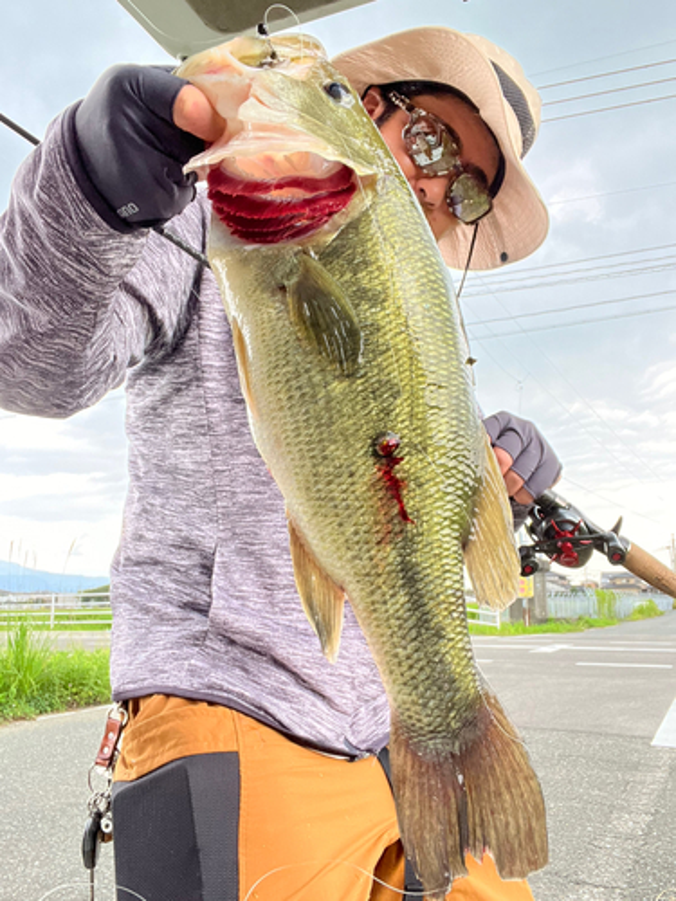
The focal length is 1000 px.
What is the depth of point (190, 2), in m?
0.81
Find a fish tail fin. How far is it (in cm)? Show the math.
Location: (469, 802)
Endpoints: (485, 692), (503, 878)
Apparent span = √((503 − 485)² + (878 − 692)²) = 187 px
Actual span ≈ 10.7 cm
Depth = focal length × actual span ÷ apparent span = 1000 × 10.7 ÷ 187 = 57.2 cm
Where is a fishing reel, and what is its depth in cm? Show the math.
Location: (566, 536)
Endpoints: (527, 528), (628, 546)
Apparent span = √((628 − 527)² + (546 − 528)²) = 103 px
Actual span ≈ 10.6 cm
Depth = focal length × actual span ÷ apparent span = 1000 × 10.6 ÷ 103 = 102.9 cm
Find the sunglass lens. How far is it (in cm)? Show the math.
Location: (429, 145)
Endpoints: (411, 114), (447, 172)
Apparent span = √((447 − 411)² + (172 − 114)²) = 68 px
Actual span ≈ 6.0 cm
Depth = focal length × actual span ÷ apparent span = 1000 × 6.0 ÷ 68 = 88.2 cm
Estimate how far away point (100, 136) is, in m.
0.58
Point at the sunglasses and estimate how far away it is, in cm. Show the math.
Location: (446, 161)
Endpoints: (392, 91), (485, 215)
Apparent span = √((485 − 392)² + (215 − 91)²) = 155 px
Actual span ≈ 13.8 cm
Depth = focal length × actual span ÷ apparent span = 1000 × 13.8 ÷ 155 = 89.0 cm
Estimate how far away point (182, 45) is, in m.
0.86
